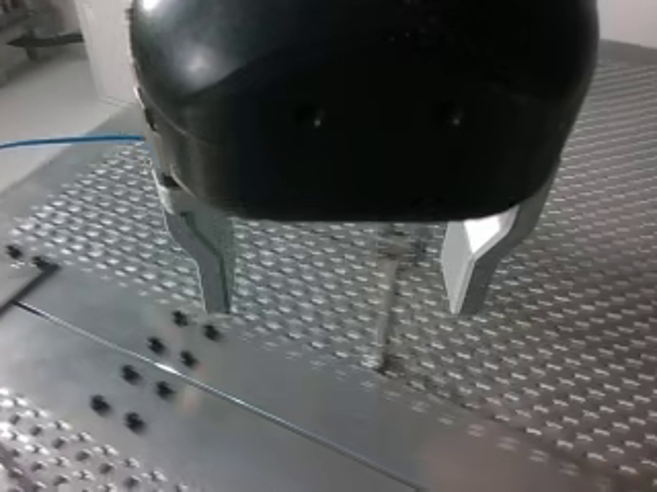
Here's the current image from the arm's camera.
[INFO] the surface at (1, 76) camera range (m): 2.21
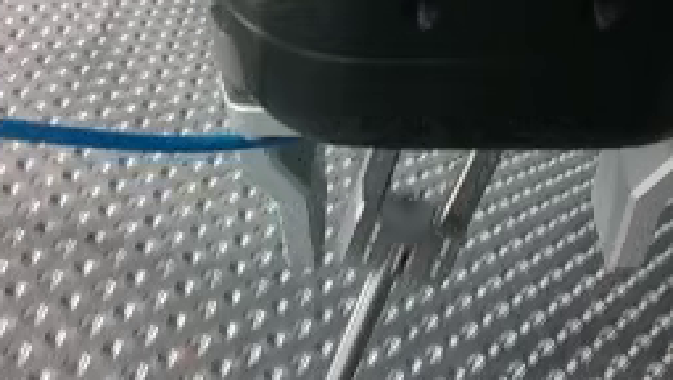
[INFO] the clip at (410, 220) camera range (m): 0.20
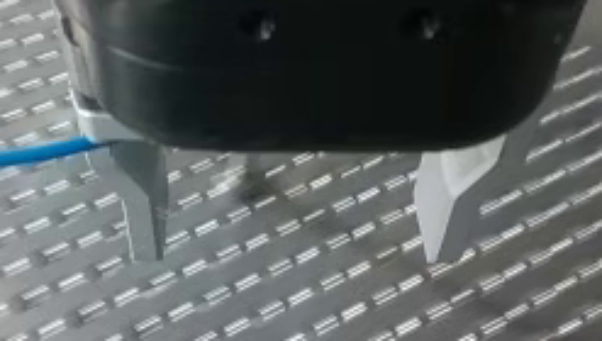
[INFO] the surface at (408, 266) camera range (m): 0.29
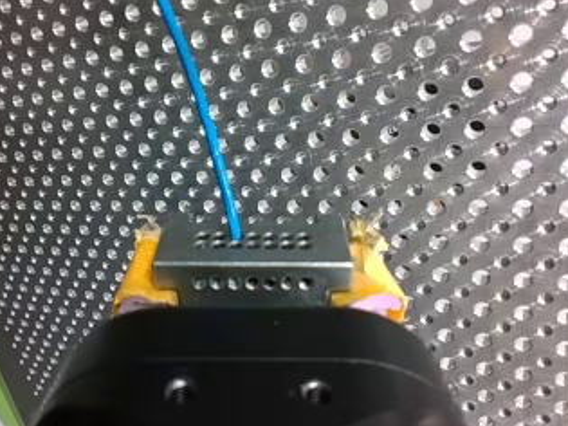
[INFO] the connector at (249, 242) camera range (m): 0.12
